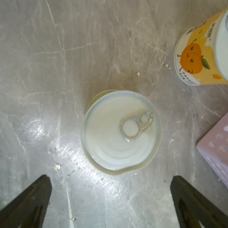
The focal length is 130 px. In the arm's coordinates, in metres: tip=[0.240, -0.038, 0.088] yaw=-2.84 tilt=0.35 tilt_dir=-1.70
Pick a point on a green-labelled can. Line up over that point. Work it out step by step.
Green-labelled can: at (122, 132)
Where the gripper would land: (104, 164)
Error right in the picture ≈ 0.016 m
Error up in the picture ≈ 0.028 m
Picture right, in the arm's axes = (cos(yaw), sin(yaw)) = (cos(-2.84), sin(-2.84)) = (-0.955, -0.297)
Picture up, in the arm's axes = (-sin(yaw), cos(yaw)) = (0.297, -0.955)
Move = error right * picture right + error up * picture up = 0.016 * (-0.955, -0.297) + 0.028 * (0.297, -0.955) = (-0.007, -0.031) m
New position = tip + move = (0.240, -0.038) + (-0.007, -0.031) = (0.233, -0.069) m
Length of the move = sqrt((-0.007)^2 + (-0.031)^2) = 0.032 m
Lined up before the move (within 0.02 m)? 0.032 >= 0.02, so no
